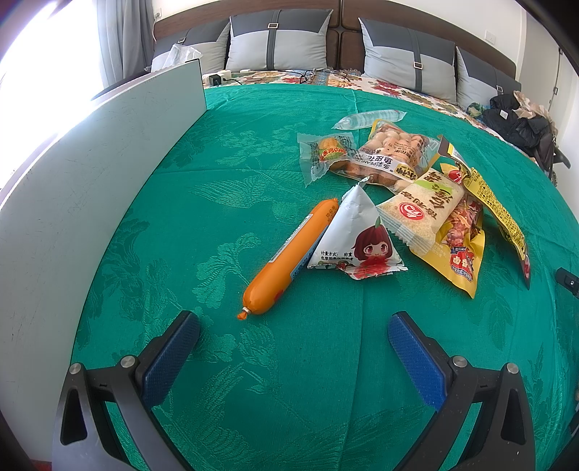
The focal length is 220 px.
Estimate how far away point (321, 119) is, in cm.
26.5
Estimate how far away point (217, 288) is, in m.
0.124
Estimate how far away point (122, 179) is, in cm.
14.1
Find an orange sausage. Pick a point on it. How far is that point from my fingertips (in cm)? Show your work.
Where the fingertips would meet: at (291, 307), depth: about 13.1 cm
Orange sausage: at (270, 283), depth: about 11.2 cm
Ahead = object depth - fingertip depth = 11.2 - 13.1 = -1.9 cm
Right of the fingertips: about -1.1 cm
Down from the fingertips: about -1.7 cm
Straight-line distance = sqrt(ahead^2 + right^2 + down^2) = sqrt((-1.9)^2 + (-1.1)^2 + (-1.7)^2) = 2.8 cm
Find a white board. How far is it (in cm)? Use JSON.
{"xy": [139, 123], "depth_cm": 14.2}
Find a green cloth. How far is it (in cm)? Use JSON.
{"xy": [306, 385], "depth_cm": 9.3}
